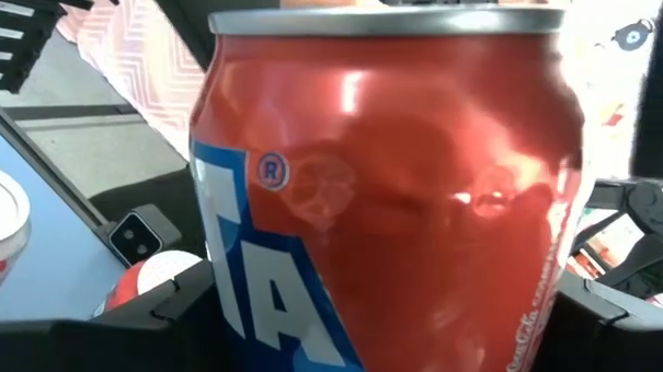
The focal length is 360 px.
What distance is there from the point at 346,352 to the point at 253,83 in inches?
1.90

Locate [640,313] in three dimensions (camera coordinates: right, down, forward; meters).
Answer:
(0.052, 0.022, 0.059)

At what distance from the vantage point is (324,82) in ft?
0.18

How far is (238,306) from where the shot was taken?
0.217 ft

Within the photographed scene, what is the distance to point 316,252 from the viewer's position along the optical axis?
0.190 feet

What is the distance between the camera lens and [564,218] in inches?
2.37

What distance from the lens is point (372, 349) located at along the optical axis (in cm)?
6.0

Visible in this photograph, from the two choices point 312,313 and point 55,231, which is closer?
point 312,313

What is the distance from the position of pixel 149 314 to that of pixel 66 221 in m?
0.34

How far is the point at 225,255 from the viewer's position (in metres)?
0.07

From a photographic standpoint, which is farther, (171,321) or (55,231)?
(55,231)

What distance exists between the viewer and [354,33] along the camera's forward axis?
0.05 meters

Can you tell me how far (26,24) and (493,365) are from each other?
749 mm

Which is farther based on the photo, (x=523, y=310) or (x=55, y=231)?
(x=55, y=231)

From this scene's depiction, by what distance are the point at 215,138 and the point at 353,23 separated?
1.17 inches

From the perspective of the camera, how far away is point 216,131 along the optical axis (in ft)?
0.20

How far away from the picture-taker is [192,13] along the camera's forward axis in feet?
0.34

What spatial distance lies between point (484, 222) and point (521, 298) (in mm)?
18

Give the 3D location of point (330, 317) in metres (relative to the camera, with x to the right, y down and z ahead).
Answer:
(0.000, 0.022, 0.060)

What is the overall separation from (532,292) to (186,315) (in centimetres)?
6.1

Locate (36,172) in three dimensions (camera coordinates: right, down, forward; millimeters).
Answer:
(-280, -13, 334)
